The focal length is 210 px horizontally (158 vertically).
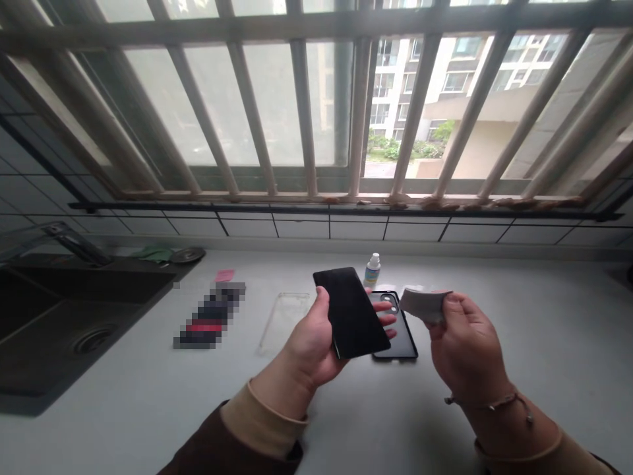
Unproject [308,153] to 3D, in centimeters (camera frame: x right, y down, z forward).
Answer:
(-1.6, -23.6, 45.1)

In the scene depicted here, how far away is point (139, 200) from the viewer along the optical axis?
0.61 meters

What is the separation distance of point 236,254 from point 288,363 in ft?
1.57

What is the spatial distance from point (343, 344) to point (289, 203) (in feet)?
1.36

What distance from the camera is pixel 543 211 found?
457mm

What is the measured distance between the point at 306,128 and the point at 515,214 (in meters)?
0.55

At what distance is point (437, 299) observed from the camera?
278 mm

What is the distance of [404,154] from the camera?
0.42m

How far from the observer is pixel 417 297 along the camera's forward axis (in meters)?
0.29

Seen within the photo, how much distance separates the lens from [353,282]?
13.38 inches

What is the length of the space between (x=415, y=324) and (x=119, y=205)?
33.22 inches

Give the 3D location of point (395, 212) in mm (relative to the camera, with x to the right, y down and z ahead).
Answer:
(199, -83, 516)

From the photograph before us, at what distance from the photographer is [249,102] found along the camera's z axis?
0.41 m

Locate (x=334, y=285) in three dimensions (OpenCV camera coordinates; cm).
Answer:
(3.1, 10.2, 33.7)

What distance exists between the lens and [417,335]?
1.222 feet

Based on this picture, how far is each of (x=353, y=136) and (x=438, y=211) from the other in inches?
11.74

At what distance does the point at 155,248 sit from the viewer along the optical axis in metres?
0.64
